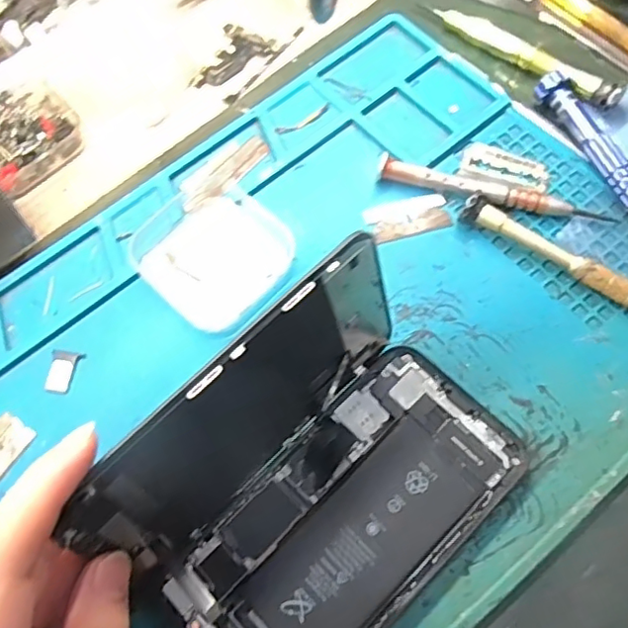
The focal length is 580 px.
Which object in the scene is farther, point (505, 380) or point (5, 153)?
point (5, 153)

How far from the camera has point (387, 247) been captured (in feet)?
0.932

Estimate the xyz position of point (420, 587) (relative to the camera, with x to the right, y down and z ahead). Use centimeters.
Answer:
(4.1, 10.5, 22.1)

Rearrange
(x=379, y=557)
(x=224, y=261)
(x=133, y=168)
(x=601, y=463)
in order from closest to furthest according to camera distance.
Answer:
(x=379, y=557) < (x=601, y=463) < (x=224, y=261) < (x=133, y=168)

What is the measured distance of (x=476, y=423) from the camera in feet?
0.808

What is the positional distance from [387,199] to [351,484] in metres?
0.142

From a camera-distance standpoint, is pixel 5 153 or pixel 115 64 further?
pixel 115 64

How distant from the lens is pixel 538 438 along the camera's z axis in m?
0.249

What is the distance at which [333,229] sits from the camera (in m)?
0.287

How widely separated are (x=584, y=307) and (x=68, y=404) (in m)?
0.236

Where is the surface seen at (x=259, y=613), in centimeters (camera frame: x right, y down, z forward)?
(-2.1, 11.4, 21.3)

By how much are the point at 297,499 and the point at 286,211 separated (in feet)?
0.455

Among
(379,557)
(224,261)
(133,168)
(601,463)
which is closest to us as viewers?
(379,557)

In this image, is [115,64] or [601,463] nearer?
[601,463]

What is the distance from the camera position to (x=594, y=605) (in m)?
0.226

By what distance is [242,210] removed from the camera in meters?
0.284

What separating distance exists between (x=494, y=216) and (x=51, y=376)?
216 mm

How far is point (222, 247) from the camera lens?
27.9cm

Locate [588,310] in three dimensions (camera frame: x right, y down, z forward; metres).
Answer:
(0.123, -0.001, 0.273)

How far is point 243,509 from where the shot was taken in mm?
228

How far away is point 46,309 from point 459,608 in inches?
8.71

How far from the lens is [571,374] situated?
26.1 cm
